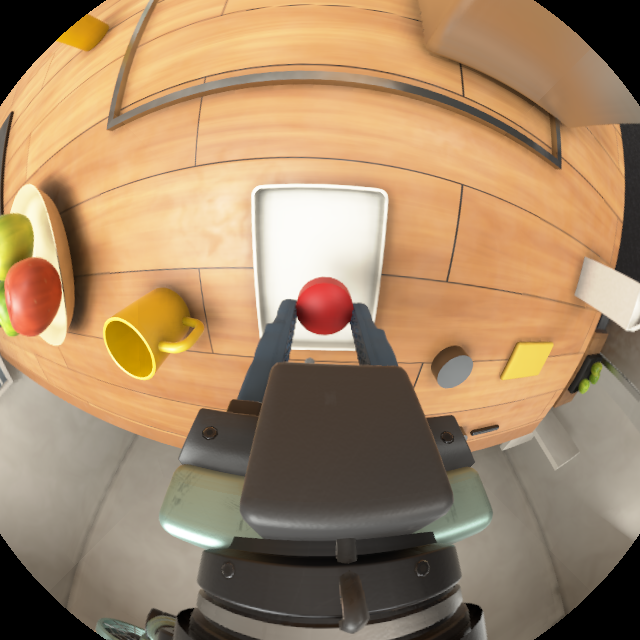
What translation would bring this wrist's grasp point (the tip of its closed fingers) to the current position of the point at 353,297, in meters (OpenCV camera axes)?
(0.034, -0.019, 0.087)

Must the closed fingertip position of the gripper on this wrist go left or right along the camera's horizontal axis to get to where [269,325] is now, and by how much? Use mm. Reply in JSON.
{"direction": "left", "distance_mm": 31}

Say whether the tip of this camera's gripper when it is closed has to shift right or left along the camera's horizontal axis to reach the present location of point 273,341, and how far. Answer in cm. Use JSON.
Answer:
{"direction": "left", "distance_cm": 2.6}

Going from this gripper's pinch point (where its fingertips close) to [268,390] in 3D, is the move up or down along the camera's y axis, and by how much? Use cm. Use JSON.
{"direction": "down", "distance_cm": 2.0}

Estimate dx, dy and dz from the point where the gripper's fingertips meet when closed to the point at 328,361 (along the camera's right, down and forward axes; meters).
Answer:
(0.008, 0.061, 0.133)

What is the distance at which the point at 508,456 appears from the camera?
1816 millimetres

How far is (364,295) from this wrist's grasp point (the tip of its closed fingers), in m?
0.100

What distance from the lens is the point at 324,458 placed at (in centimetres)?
3.0

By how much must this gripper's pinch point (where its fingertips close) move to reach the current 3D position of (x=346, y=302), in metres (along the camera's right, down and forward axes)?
(0.015, -0.005, -0.015)

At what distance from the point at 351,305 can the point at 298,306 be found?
0.118 ft

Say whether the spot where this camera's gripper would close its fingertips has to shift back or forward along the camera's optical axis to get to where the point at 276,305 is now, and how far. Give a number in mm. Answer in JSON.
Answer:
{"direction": "forward", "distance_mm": 92}

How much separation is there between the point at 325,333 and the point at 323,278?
0.039 meters

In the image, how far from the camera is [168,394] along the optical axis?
0.342m

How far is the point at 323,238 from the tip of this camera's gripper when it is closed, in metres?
0.096

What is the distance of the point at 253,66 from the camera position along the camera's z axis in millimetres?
133

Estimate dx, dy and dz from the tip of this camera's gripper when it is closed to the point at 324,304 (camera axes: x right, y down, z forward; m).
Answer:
(0.000, -0.004, -0.018)

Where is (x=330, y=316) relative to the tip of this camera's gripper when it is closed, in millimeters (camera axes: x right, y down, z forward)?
(4, 4, -14)

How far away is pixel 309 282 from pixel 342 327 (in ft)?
0.129

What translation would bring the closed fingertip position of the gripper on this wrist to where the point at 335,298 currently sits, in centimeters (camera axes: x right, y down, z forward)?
(0.7, -0.8, -1.9)

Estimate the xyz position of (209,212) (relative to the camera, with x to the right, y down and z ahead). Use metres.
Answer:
(-0.120, -0.116, 0.213)
